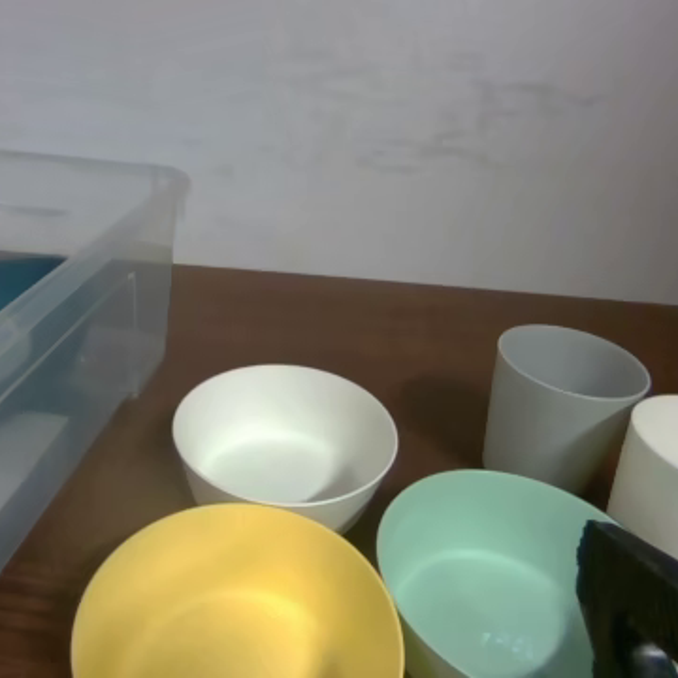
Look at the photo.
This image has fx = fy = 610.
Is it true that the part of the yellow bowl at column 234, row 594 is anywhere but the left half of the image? no
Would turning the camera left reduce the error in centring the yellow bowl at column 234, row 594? yes
